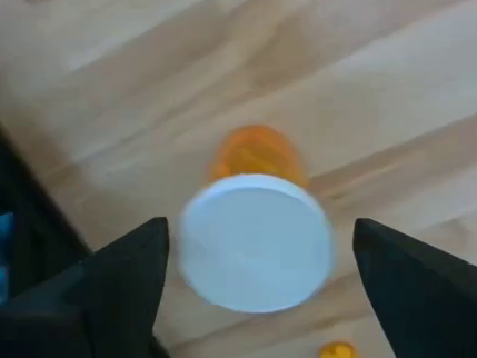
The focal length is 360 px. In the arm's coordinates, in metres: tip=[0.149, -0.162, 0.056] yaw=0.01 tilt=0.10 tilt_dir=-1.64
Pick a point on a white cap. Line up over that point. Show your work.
White cap: at (255, 246)
Where the gripper would land: (263, 232)
Offset right in the image: about -0.003 m
Offset up in the image: about -0.001 m
Image right, in the arm's axes = (cos(yaw), sin(yaw)) = (cos(0.01), sin(0.01)) = (1.000, 0.010)
Image up, in the arm's axes = (-sin(yaw), cos(yaw)) = (-0.010, 1.000)
Move = offset right * image right + offset up * image up = -0.003 * (1.000, 0.010) + (-0.001) * (-0.010, 1.000) = (-0.003, -0.001) m
Target = tip + move = (0.149, -0.162) + (-0.003, -0.001) = (0.146, -0.163) m
Length of the move = sqrt((-0.003)^2 + (-0.001)^2) = 0.003 m
Lined up before the move (within 0.02 m)? 0.003 < 0.02, so yes
